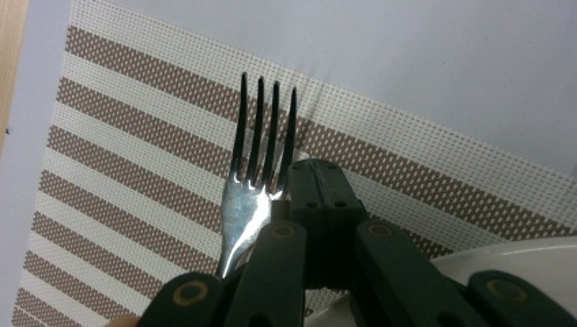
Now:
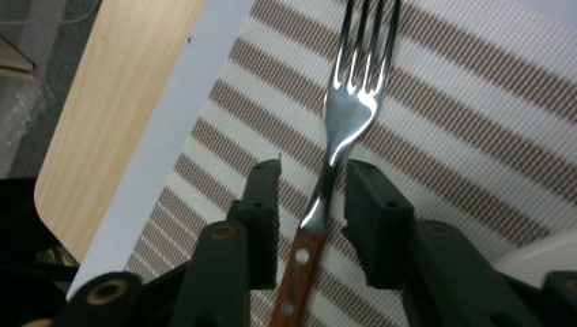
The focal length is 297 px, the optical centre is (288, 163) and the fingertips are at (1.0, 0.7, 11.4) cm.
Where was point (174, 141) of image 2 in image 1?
[19, 239]
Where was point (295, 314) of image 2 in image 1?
out of view
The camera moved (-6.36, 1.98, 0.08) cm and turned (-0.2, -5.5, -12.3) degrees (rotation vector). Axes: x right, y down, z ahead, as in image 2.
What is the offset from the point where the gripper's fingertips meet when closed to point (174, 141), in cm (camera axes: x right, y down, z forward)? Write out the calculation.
Match in image 1: (19, 239)
Lens distortion: small
With the camera's turn undone = (19, 239) rotated by (0.2, 5.5, 12.3) degrees = (58, 181)
Parallax in x = 58 − 174 = -116 px
Pixels from centre = 58 − 288 = -230 px
Depth = (focal length × move right − pixels from centre × move ahead) / parallax = (297 × (-6.36) − (-230) × 0.08) / (-116) = (-1888.92 − (-18.4)) / (-116) = -1870.52 / (-116) = 16.1 cm
Right of the camera = (x − centre x) × depth / focal length = (174 − 288) × 16.1 / 297 = -6.2 cm
Down from the camera = (y − centre y) × depth / focal length = (141 − 163) × 16.1 / 297 = -1.2 cm
Offset = (right, down, depth) − fingertips = (-6.2, -1.2, 16.1) − (1.0, 0.7, 11.4) = (-7.2, -1.9, 4.7) cm
Between the fingers? no
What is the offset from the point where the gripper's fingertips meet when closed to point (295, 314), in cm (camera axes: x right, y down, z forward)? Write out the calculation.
Match in image 1: out of view, so can't triangulate
Estimated depth ≈ 13.5 cm
Right of the camera = (x − centre x) × depth / focal length = (295 − 288) × 13.5 / 297 = 0.3 cm
Down from the camera = (y − centre y) × depth / focal length = (314 − 163) × 13.5 / 297 = 6.9 cm
Offset = (right, down, depth) − fingertips = (0.3, 6.9, 13.5) − (1.0, 0.7, 11.4) = (-0.7, 6.2, 2.1) cm
Between the fingers? no
